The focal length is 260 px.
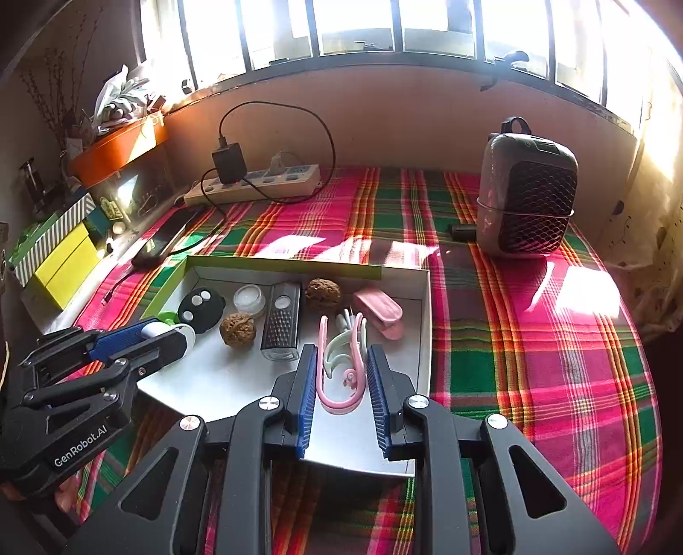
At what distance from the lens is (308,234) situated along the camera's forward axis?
0.31 m

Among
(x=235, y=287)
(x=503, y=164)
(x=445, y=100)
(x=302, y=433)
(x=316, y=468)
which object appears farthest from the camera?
(x=445, y=100)

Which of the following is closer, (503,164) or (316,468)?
(316,468)

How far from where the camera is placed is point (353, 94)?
35.6 centimetres

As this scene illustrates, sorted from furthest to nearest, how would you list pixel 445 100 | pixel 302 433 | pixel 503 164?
pixel 445 100
pixel 503 164
pixel 302 433

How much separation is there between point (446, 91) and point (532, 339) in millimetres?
385

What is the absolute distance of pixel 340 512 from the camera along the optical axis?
0.11 metres

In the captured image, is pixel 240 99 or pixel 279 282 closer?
pixel 279 282

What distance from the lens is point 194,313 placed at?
0.21 m

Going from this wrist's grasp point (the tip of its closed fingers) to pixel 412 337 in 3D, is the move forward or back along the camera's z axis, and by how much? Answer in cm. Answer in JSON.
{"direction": "forward", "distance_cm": 6.4}

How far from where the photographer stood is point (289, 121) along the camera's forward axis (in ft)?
1.35

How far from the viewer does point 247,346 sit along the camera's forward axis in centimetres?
20.2

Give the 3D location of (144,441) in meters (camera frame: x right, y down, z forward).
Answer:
(-0.160, 0.128, 0.142)

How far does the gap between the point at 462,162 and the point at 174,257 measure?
0.49 meters

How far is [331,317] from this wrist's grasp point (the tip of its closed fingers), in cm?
8.6

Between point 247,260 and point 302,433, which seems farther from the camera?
point 247,260

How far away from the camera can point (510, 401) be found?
0.477 ft

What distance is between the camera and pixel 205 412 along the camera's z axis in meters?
0.16

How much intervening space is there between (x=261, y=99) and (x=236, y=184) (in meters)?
0.18

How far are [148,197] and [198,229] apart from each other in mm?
254

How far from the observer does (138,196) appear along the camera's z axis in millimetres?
424

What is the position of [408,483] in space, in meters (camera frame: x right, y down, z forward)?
(0.042, 0.118, 0.122)

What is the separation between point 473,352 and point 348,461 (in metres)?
0.12

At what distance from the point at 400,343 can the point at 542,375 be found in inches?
4.85

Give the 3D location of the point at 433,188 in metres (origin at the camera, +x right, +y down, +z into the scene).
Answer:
(0.144, -0.150, 0.369)

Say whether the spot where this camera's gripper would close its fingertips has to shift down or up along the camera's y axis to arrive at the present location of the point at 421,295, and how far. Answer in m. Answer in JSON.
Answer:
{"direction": "up", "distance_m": 0.029}

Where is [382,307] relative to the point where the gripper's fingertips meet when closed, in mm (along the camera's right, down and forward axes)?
(30, -21, 58)
